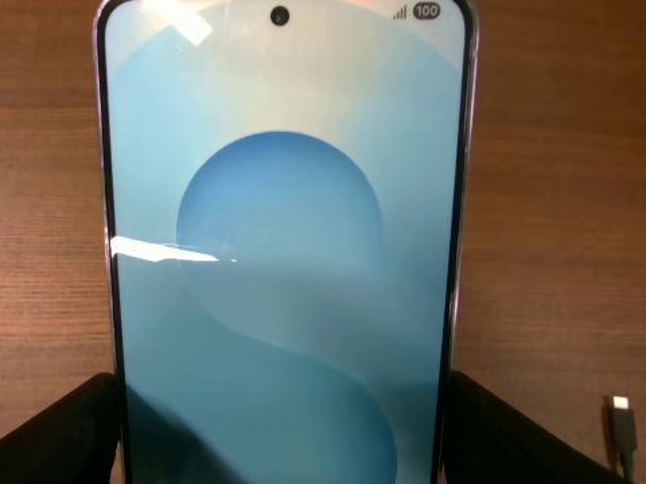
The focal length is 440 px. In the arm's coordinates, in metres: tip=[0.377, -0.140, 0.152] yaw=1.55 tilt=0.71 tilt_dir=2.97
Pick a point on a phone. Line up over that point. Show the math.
Phone: at (287, 102)
Going straight down, the gripper lands at: (276, 397)
Gap right in the picture ≈ -0.002 m
Gap up in the picture ≈ 0.055 m
Picture right, in the arm's axes = (cos(yaw), sin(yaw)) = (cos(1.55), sin(1.55)) = (0.021, 1.000)
Picture up, in the arm's axes = (-sin(yaw), cos(yaw)) = (-1.000, 0.021)
Move = gap right * picture right + gap up * picture up = -0.002 * (0.021, 1.000) + 0.055 * (-1.000, 0.021) = (-0.055, -0.001) m
Target = tip + move = (0.377, -0.140) + (-0.055, -0.001) = (0.322, -0.141) m
Length of the move = sqrt((-0.055)^2 + (-0.001)^2) = 0.055 m
Lined up to begin with (within 0.02 m)? 0.055 >= 0.02, so no
